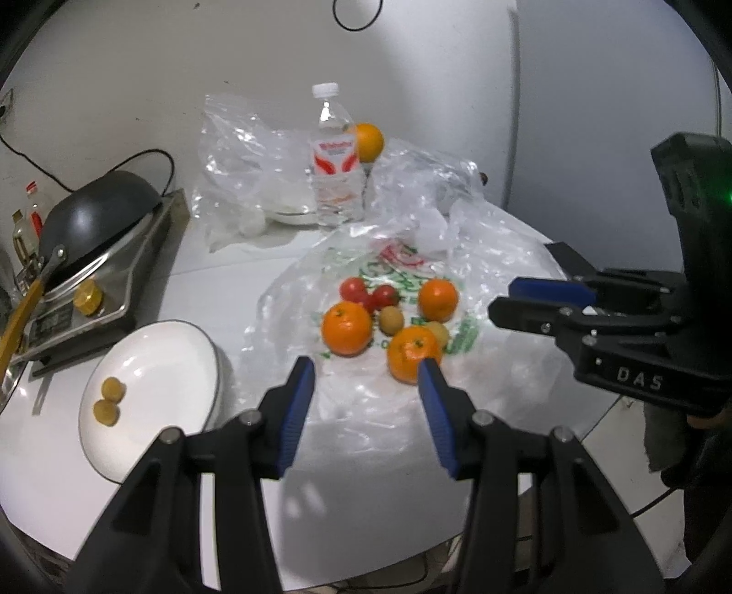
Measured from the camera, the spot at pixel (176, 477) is 0.048 metres away.
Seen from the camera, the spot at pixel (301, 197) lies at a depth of 0.409 metres.
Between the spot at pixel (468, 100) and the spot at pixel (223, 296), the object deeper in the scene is the spot at pixel (468, 100).
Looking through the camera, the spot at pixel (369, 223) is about 0.306 metres away.
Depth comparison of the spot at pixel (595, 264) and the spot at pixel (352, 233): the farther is the spot at pixel (595, 264).
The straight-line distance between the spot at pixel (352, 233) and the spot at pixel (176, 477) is 0.278 metres.
